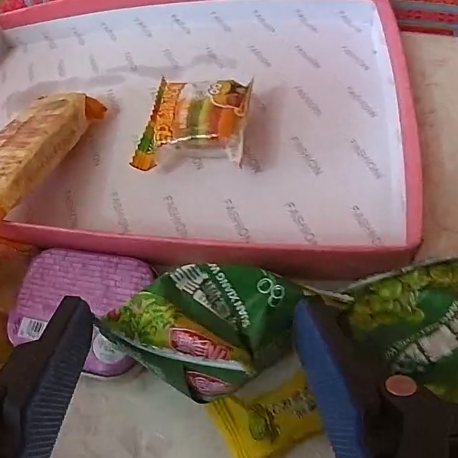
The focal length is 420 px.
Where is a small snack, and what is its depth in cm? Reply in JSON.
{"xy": [203, 117], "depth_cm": 17.8}
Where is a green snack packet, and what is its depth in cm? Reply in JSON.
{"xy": [207, 327], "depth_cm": 10.6}
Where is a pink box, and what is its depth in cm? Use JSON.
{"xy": [329, 203], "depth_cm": 16.7}
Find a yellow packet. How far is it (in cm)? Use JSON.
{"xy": [260, 428], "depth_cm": 11.0}
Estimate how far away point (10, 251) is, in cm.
16.6
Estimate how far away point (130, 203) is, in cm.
18.8
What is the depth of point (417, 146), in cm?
13.5
